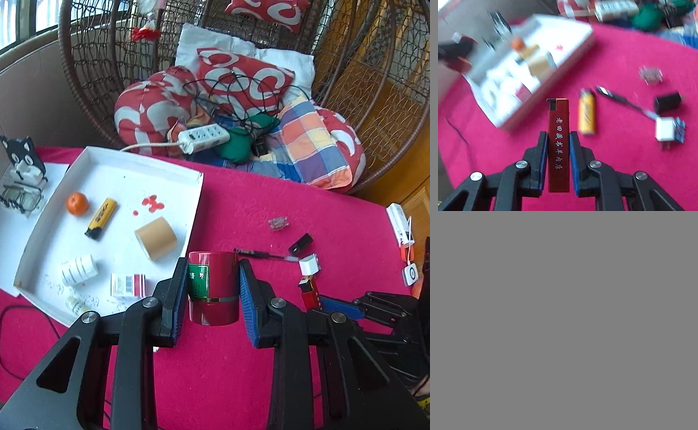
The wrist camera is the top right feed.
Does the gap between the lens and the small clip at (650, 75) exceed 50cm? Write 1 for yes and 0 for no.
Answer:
0
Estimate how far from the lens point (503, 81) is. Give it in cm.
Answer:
35.8
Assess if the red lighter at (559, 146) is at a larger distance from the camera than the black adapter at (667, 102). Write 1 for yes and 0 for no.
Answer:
0
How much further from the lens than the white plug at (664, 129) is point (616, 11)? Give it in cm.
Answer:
17.5
